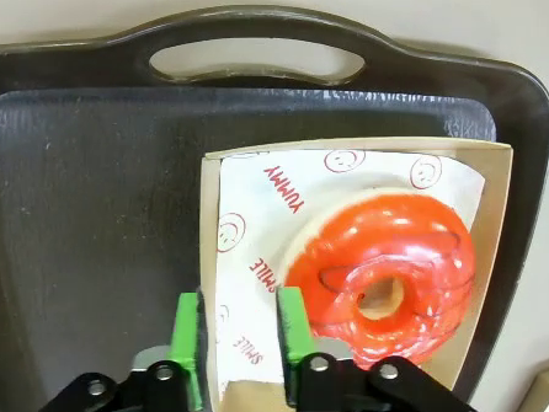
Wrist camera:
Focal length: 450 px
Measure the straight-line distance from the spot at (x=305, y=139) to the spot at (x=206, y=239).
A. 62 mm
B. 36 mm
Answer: A
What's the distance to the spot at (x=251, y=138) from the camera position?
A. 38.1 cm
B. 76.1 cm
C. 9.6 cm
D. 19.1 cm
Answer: D
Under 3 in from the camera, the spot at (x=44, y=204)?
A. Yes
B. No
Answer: B
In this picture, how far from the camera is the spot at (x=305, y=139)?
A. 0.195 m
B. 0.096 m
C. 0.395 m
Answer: A
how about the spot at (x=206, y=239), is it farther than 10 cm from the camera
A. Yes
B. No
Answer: A
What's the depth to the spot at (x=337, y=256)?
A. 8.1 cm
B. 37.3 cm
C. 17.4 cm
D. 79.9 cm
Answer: C
